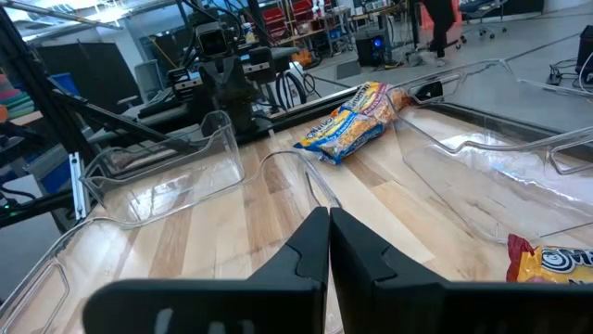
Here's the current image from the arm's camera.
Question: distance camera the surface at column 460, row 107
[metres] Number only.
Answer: 0.54

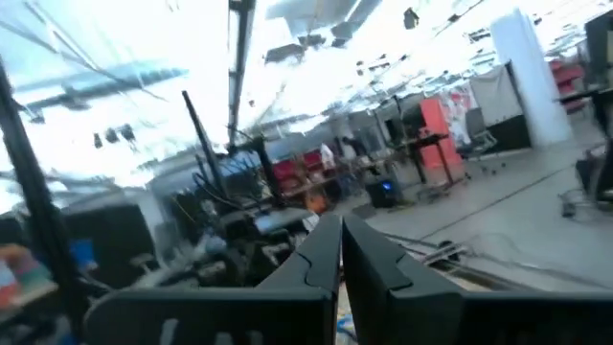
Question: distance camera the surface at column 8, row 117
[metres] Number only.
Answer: 0.61

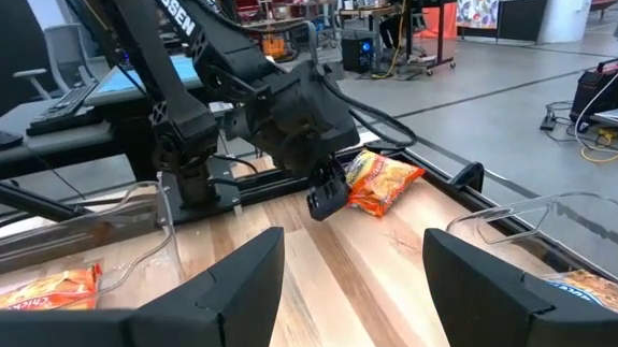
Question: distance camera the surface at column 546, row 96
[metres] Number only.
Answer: 3.27

